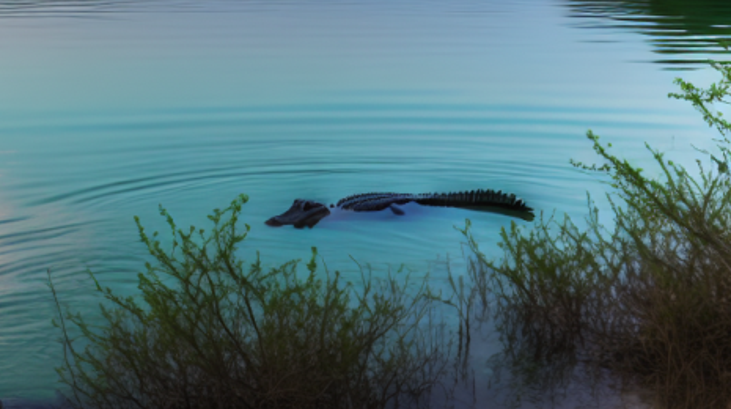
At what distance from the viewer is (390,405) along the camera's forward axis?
652cm

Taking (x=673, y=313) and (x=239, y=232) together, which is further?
(x=239, y=232)

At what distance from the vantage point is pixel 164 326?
5.84 metres

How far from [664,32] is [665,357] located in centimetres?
1920

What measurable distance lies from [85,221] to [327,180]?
3166mm

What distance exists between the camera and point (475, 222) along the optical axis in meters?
10.5

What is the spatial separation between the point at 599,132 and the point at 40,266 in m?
8.51

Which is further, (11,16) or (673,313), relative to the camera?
(11,16)

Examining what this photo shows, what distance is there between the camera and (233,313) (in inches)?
267

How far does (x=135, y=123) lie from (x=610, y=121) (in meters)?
6.95

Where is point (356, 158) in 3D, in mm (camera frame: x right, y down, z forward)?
(-125, -607, 13306)

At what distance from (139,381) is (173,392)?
14.6 inches

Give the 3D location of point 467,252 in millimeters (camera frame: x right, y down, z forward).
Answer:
(973, 456, 9800)

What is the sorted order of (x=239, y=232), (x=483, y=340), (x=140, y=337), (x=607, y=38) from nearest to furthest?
(x=140, y=337), (x=483, y=340), (x=239, y=232), (x=607, y=38)

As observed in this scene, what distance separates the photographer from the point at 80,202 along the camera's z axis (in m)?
11.0

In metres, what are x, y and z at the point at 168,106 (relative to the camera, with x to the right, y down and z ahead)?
(-3.07, -1.53, 15.76)

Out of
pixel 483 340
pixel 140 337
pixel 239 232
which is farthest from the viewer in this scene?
pixel 239 232

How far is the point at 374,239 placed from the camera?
32.8 feet

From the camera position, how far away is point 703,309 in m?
6.48

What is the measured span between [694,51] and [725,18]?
6.43m

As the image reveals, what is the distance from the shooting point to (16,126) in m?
14.7

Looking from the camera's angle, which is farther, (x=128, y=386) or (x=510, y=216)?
(x=510, y=216)

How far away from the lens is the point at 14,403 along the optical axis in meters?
6.56
